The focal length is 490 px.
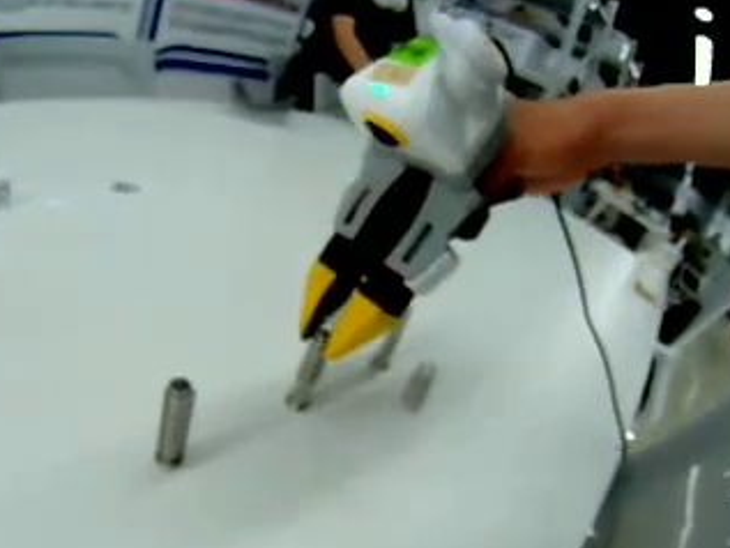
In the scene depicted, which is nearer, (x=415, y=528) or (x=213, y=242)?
(x=415, y=528)

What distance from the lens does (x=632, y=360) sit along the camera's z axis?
65.7cm

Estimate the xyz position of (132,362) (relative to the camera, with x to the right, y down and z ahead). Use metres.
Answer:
(-0.154, 0.057, 0.295)

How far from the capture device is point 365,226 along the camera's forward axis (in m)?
0.294

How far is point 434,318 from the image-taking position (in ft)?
1.682

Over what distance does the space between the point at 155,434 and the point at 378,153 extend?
0.216 metres

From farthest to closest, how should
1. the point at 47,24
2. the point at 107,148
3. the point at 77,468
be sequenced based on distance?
the point at 47,24 → the point at 107,148 → the point at 77,468

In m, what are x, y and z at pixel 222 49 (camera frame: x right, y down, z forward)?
(-0.704, -1.243, 2.374)

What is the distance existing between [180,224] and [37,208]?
0.161m

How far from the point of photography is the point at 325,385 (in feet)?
1.147

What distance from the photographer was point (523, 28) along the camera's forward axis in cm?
232.4

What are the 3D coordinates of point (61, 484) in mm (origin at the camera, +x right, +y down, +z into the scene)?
(-152, 104, 195)

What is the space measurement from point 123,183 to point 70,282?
252mm

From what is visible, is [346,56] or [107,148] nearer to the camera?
[107,148]

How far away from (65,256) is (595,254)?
1.249 meters

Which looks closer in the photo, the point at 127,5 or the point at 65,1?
the point at 65,1

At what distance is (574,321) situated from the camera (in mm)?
695

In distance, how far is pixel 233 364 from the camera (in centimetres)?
33.2

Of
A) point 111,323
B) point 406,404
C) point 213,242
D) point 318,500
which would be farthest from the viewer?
point 213,242

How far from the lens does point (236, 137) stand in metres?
0.946

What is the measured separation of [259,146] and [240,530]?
0.814 meters

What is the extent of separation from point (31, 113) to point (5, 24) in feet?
4.274

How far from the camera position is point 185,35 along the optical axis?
7.100 ft
